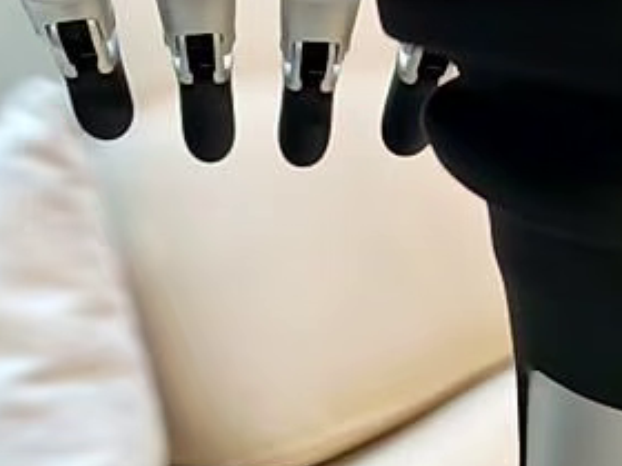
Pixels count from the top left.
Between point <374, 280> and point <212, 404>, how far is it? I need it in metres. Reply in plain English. The straight-line distance between point <212, 404> and point <374, 280> is 0.117 m.
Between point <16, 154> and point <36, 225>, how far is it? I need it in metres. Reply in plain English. The straight-line distance between point <36, 225> and point <16, 154> is 0.031 m.
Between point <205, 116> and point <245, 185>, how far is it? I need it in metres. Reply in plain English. The straight-line distance between point <245, 185> and point <205, 116> is 0.167 m.
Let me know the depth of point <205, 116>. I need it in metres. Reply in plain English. From where the picture was taken, point <205, 116> is about 0.188 m away.
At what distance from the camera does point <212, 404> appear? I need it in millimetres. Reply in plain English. Looking through the camera, point <212, 404> is about 351 mm away.
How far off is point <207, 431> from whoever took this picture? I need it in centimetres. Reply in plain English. The camera sees point <207, 431> at a depth of 35.5 cm.
